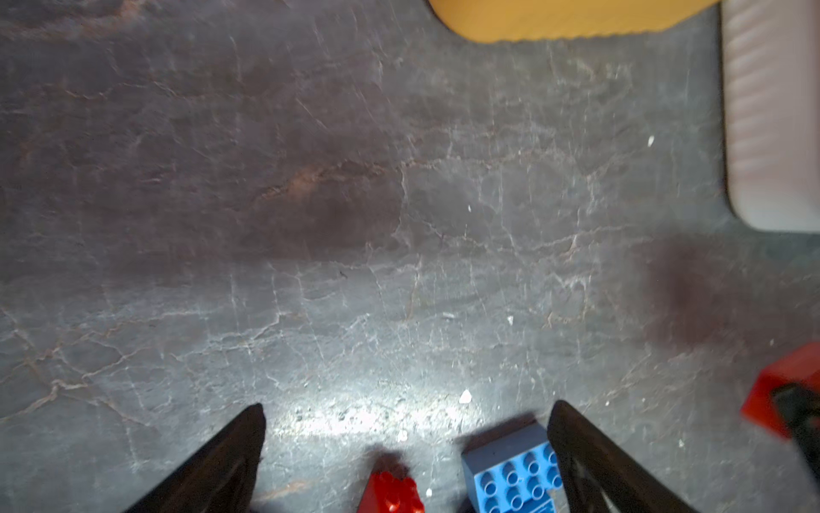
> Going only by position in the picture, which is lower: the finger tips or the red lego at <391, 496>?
the red lego at <391, 496>
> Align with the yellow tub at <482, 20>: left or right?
right
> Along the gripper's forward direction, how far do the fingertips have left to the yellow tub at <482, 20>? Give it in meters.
approximately 0.140 m
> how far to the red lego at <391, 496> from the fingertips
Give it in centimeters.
approximately 11.2 cm
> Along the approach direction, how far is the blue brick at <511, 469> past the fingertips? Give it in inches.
approximately 1.8 in
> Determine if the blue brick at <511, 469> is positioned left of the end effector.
no
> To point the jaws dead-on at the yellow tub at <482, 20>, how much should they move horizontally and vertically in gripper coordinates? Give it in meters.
right: 0.046 m, up: 0.125 m
